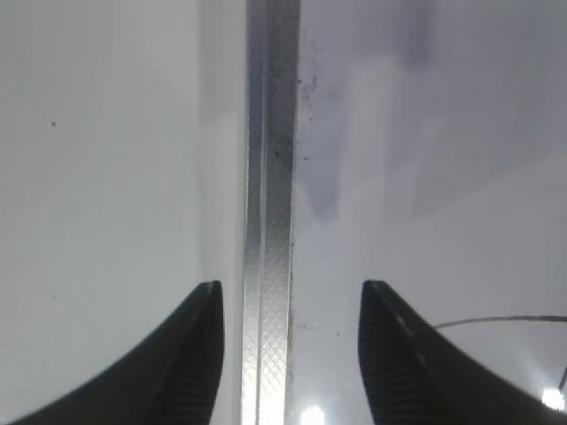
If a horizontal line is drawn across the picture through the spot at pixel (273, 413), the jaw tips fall above it.
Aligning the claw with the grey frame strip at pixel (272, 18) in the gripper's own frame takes 1 centimeter left and 8 centimeters up.
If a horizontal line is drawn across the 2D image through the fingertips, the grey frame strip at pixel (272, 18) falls above it.
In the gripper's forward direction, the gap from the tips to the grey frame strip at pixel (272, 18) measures 5 centimeters.
